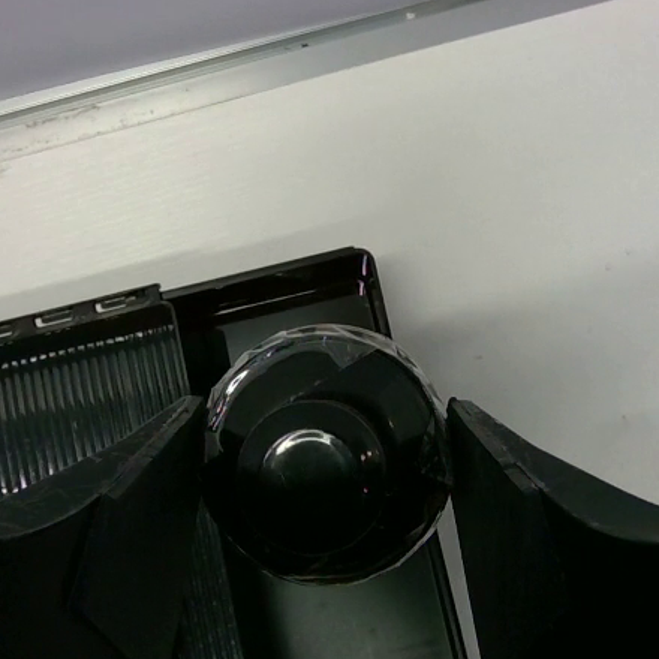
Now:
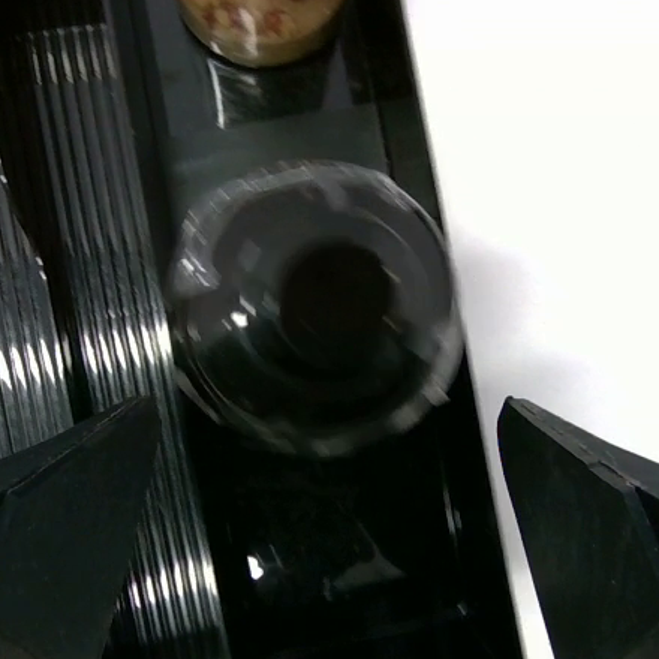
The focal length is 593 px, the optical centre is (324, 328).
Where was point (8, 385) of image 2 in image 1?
out of view
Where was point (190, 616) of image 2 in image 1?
out of view
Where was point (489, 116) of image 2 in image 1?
hidden
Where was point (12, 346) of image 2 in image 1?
out of view
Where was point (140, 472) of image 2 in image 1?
on the gripper
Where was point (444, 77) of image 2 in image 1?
hidden
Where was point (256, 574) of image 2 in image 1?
out of view
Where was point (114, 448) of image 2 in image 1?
on the gripper
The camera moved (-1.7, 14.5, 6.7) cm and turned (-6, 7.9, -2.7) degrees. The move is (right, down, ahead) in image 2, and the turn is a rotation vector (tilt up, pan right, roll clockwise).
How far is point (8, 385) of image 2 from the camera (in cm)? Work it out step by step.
Match in image 1: out of view, so can't triangulate
Depth ≈ 20.3 cm
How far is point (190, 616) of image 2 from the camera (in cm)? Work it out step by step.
Match in image 1: out of view, so can't triangulate
Depth ≈ 20.7 cm
